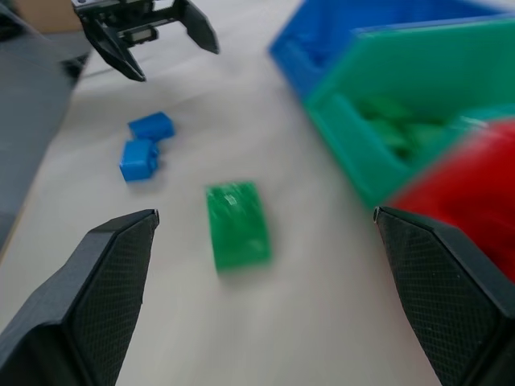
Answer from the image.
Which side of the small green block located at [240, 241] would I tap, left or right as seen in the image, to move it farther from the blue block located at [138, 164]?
left
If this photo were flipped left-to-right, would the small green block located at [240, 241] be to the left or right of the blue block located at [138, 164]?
left
